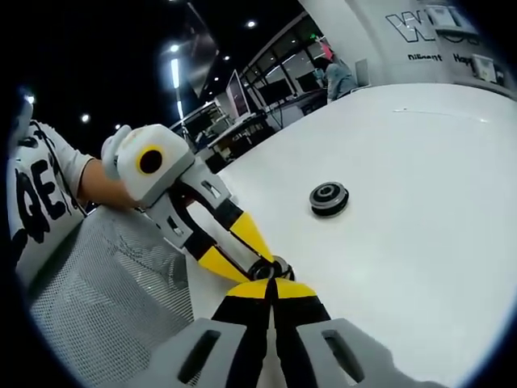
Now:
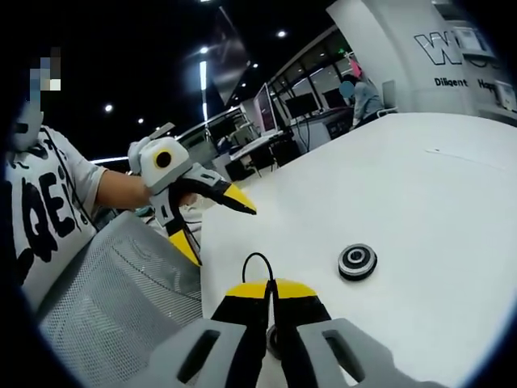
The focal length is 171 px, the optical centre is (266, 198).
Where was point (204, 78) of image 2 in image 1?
[177, 75]
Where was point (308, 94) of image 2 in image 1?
[282, 81]
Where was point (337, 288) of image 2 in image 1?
[310, 226]
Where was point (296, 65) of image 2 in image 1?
[268, 53]
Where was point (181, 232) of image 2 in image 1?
moved
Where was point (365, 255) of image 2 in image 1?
[335, 189]
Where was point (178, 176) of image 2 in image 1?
moved
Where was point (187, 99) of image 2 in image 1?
[161, 97]
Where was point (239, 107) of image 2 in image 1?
[214, 102]
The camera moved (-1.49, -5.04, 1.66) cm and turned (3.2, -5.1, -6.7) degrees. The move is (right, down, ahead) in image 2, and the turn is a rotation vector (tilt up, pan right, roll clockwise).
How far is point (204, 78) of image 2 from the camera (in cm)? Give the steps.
Same point in image 1: (177, 75)
Lens distortion: too large to triangulate
Depth ≈ 256.4 cm
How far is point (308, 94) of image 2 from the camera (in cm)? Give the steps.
Same point in image 1: (282, 81)
Lens distortion: too large to triangulate
Depth ≈ 237.7 cm
